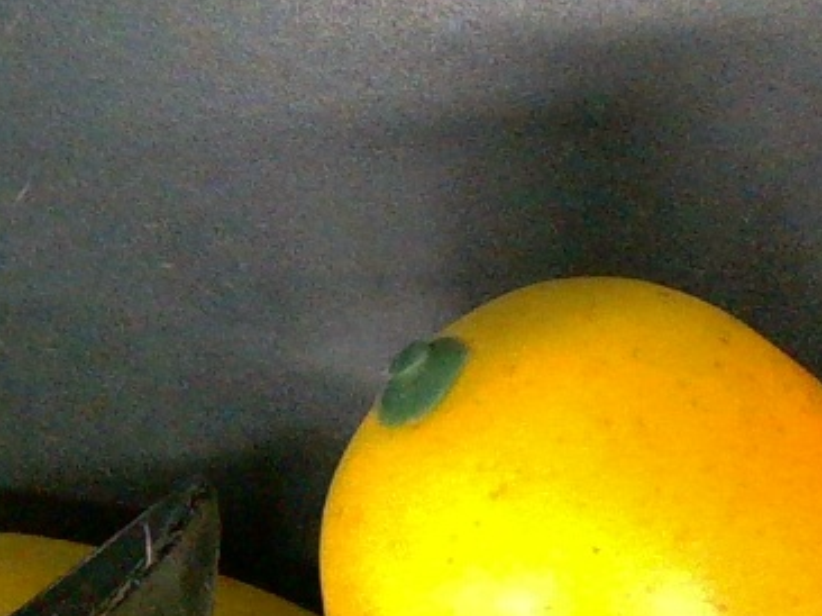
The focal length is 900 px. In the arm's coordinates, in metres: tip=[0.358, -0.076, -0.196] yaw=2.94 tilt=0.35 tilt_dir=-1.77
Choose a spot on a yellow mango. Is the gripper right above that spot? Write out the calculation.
Yellow mango: at (647, 601)
Spot straight below the gripper: (583, 517)
Offset right in the picture: about 0.002 m
Offset up in the picture: about 0.007 m (measured in the arm's xy plane; from this camera angle, the point appears below the landing spot)
Picture right, in the arm's axes = (cos(yaw), sin(yaw)) = (cos(2.94), sin(2.94)) = (-0.980, 0.200)
Picture up, in the arm's axes = (-sin(yaw), cos(yaw)) = (-0.200, -0.980)
Move = offset right * picture right + offset up * picture up = 0.002 * (-0.980, 0.200) + 0.007 * (-0.200, -0.980) = (-0.003, -0.006) m
New position = tip + move = (0.358, -0.076) + (-0.003, -0.006) = (0.355, -0.082) m
Length of the move = sqrt((-0.003)^2 + (-0.006)^2) = 0.007 m
Lined up (within 0.02 m)? 0.007 < 0.02, so yes
